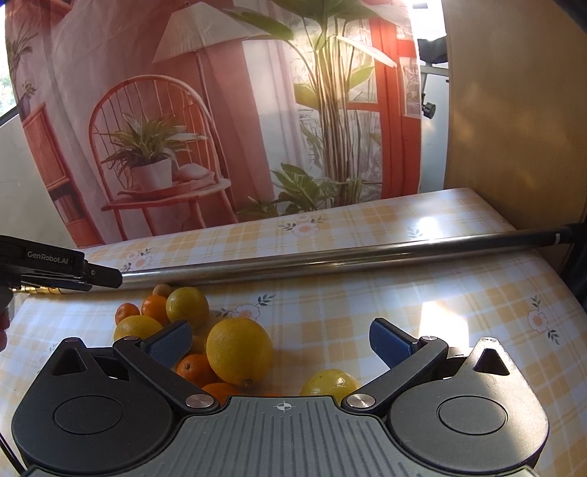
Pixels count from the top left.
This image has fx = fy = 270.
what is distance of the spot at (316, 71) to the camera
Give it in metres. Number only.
0.494

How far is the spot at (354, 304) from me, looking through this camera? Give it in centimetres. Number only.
27.4

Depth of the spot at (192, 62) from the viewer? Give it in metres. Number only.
0.491

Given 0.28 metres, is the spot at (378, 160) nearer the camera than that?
no

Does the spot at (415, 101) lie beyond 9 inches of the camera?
yes

